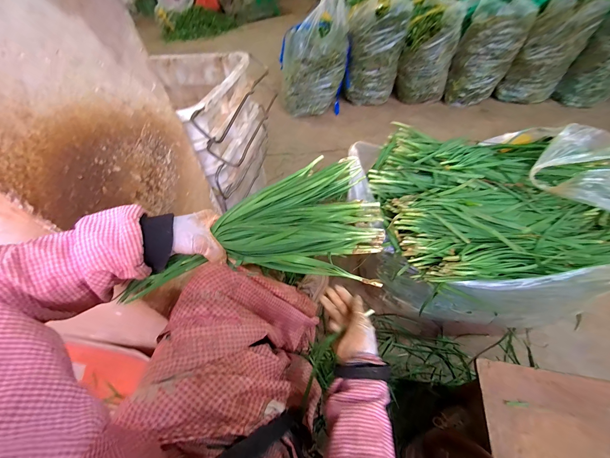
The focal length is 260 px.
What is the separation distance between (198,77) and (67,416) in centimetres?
102.7

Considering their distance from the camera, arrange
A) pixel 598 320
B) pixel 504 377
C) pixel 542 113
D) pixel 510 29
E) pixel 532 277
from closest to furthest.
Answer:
pixel 532 277, pixel 504 377, pixel 598 320, pixel 510 29, pixel 542 113

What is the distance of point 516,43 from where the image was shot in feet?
4.081

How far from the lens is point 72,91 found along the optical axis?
0.363m

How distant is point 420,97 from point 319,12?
0.724 meters

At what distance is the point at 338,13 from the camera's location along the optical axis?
1242 millimetres

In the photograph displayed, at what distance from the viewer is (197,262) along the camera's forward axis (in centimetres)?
33.8

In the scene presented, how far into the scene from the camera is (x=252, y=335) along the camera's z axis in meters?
0.517

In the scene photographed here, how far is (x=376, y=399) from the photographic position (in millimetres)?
341

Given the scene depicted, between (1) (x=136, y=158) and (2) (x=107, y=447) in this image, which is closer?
(2) (x=107, y=447)

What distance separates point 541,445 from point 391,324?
16.20 inches

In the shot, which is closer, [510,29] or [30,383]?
[30,383]

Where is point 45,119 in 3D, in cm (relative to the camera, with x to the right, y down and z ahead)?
(-33.1, -14.0, 33.0)

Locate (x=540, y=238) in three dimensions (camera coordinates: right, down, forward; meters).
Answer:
(0.437, 0.017, 0.478)

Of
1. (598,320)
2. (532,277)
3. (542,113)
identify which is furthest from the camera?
(542,113)

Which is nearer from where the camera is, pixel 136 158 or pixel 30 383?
pixel 30 383

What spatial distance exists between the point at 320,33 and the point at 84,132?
4.446ft

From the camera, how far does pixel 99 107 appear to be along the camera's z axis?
40.5cm

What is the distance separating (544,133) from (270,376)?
2.695 feet

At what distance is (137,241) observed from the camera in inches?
11.18

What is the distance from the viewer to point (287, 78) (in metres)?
1.492

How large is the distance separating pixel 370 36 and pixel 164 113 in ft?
4.111

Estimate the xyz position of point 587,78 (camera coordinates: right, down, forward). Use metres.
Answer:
(1.381, -0.736, 1.259)
